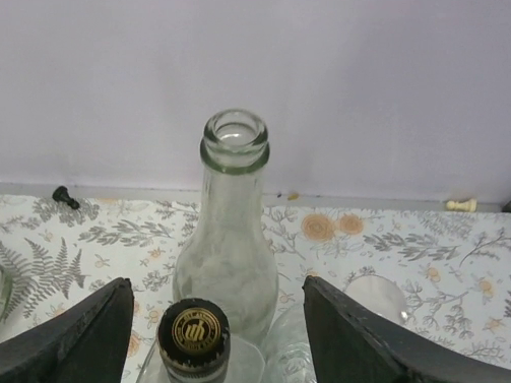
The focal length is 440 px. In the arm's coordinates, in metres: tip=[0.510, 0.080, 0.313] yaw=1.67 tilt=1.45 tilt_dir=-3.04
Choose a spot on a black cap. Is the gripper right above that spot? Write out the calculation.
Black cap: at (195, 340)
Spot straight below the gripper: (216, 315)
Gap right in the image ≈ -0.008 m
Gap up in the image ≈ -0.009 m
Image right, in the arm's axes = (cos(yaw), sin(yaw)) = (cos(1.67), sin(1.67)) = (-0.099, 0.995)
Image up, in the arm's axes = (-sin(yaw), cos(yaw)) = (-0.995, -0.099)
Move = gap right × image right + gap up × image up = -0.008 × (-0.099, 0.995) + (-0.009) × (-0.995, -0.099) = (0.010, -0.007) m
Goal = tip + move = (0.510, 0.080) + (0.010, -0.007) = (0.520, 0.073) m
Length of the move = √(0.010² + (-0.007)²) = 0.012 m
Lined up (within 0.02 m)? 0.012 < 0.02, so yes
